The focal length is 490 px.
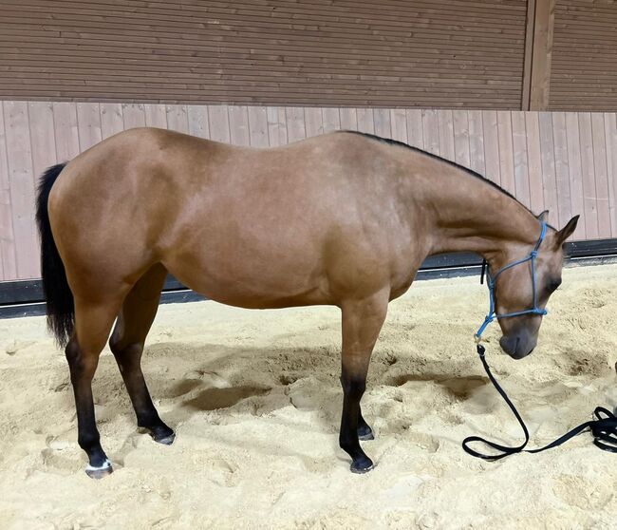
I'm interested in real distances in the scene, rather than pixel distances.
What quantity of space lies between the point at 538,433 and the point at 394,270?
995 millimetres

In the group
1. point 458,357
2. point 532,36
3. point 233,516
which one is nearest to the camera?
point 233,516

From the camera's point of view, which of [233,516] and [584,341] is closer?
[233,516]

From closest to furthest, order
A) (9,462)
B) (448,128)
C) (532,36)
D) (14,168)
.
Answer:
(9,462) → (14,168) → (448,128) → (532,36)

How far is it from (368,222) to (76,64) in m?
4.69

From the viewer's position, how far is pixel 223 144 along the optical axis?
6.72 ft

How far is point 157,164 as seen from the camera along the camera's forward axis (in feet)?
6.27

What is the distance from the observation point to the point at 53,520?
62.7 inches

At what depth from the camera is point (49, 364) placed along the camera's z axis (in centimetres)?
290

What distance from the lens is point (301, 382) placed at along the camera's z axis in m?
2.68

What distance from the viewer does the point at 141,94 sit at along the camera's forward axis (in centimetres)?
541

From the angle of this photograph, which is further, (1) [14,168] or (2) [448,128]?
(2) [448,128]

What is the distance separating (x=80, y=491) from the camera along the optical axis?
1771mm

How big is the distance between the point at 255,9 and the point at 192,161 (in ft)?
14.6

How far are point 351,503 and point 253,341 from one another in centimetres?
176

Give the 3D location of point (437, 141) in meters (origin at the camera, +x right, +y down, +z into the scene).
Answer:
(1.37, -1.32, 5.19)

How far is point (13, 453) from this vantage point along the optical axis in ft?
6.59

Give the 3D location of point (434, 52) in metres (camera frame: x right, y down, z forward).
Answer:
(1.66, -2.81, 6.45)

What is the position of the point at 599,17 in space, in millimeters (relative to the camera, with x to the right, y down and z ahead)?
(4209, -3577, 7047)

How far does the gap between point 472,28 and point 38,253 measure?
5.95 meters

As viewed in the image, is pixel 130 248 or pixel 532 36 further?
pixel 532 36

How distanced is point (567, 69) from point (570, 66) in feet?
0.27

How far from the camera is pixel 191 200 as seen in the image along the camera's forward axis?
1900 mm
